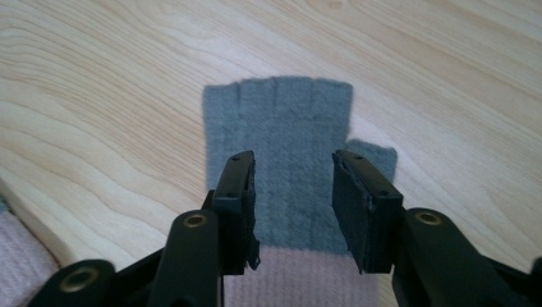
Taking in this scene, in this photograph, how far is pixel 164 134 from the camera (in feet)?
0.568

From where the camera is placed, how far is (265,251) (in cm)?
15.4

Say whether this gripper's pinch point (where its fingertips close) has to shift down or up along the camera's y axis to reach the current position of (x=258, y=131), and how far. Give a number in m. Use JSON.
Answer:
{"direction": "up", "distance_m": 0.020}

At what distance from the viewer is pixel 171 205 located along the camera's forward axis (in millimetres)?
163

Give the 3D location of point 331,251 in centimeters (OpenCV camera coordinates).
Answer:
(3.3, 5.3, 15.1)

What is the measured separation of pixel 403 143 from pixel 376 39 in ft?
0.234

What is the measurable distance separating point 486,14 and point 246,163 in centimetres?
19.5

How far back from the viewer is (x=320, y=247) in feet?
0.497

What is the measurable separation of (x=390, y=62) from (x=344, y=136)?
0.058m

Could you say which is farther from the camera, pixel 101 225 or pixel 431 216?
pixel 101 225

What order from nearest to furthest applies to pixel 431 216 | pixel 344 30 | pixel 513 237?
pixel 431 216, pixel 513 237, pixel 344 30

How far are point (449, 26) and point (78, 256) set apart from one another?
26.8 cm

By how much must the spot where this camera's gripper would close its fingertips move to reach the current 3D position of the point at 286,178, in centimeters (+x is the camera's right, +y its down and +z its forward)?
(0.1, 0.8, 5.0)

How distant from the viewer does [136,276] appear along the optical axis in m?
0.060

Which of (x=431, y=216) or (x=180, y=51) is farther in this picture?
(x=180, y=51)

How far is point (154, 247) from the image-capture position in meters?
0.158

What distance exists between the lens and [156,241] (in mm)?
158

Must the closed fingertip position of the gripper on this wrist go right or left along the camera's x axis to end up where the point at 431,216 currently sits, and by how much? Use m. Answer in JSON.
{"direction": "right", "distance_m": 0.031}

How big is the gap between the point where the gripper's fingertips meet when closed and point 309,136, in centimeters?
5.8

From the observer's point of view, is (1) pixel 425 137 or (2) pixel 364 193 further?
(1) pixel 425 137

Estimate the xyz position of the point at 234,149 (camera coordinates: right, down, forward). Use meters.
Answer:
(-0.022, -0.003, 0.168)

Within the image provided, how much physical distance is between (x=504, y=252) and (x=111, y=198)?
0.731 ft

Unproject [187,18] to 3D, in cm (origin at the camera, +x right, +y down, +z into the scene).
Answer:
(-5.8, -9.4, 19.2)

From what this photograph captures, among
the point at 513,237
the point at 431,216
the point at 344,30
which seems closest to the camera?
the point at 431,216

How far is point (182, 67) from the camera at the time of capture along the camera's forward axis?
184 mm

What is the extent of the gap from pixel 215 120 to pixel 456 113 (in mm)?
147

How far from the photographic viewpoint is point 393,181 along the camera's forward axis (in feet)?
0.522
